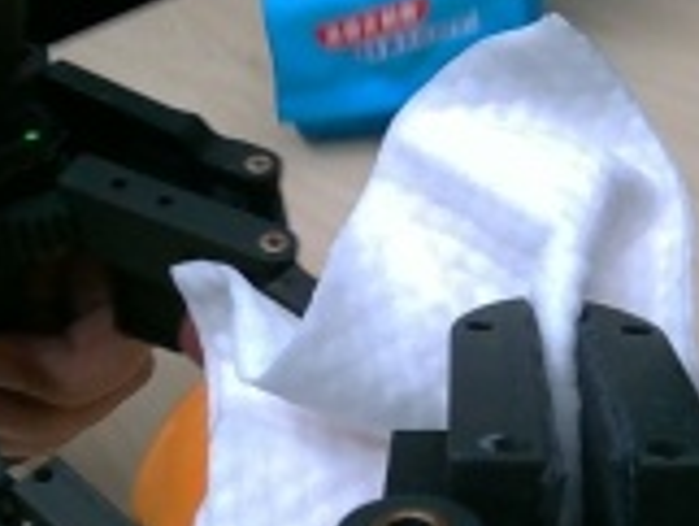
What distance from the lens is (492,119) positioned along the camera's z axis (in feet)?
0.486

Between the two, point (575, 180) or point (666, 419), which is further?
point (575, 180)

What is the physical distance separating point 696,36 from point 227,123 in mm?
222

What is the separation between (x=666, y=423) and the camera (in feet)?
0.249

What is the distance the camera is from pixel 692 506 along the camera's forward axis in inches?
2.74

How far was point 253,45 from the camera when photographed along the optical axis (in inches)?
20.06

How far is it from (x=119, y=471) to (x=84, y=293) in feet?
0.292

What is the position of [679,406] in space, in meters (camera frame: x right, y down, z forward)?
(0.029, 0.012, 0.079)

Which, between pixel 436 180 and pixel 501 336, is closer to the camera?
pixel 501 336

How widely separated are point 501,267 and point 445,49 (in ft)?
0.864

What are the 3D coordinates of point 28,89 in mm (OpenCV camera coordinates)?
(-67, -37, 211)

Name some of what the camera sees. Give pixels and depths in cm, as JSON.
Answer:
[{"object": "white wipe", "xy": [492, 202], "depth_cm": 13.5}]

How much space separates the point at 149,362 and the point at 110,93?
0.069 metres

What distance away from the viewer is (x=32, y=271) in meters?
0.223

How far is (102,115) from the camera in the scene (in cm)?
21.3

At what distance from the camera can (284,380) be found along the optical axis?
0.409 feet

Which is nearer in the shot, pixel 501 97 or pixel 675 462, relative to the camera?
pixel 675 462

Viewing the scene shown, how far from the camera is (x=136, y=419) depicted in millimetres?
314
